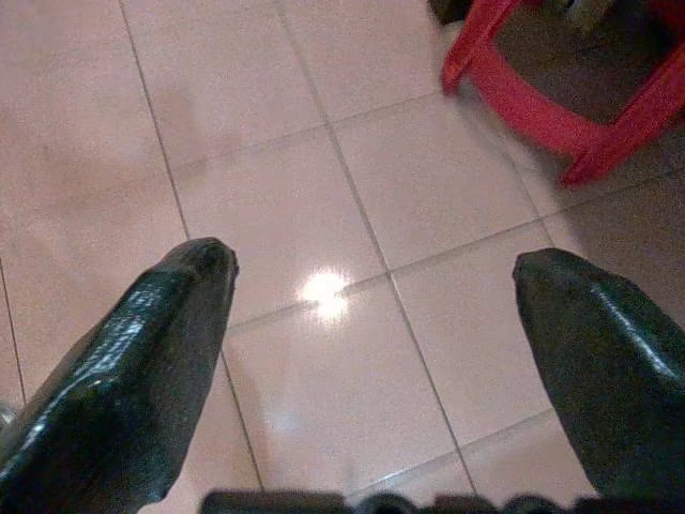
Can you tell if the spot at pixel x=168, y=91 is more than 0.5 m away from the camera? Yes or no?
Yes.

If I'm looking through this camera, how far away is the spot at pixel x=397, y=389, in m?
About 0.693 m.

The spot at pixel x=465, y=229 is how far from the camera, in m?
About 0.800 m.

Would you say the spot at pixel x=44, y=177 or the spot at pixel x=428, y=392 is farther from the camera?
The spot at pixel x=44, y=177.

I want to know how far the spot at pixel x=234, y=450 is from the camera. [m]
About 0.651 m.

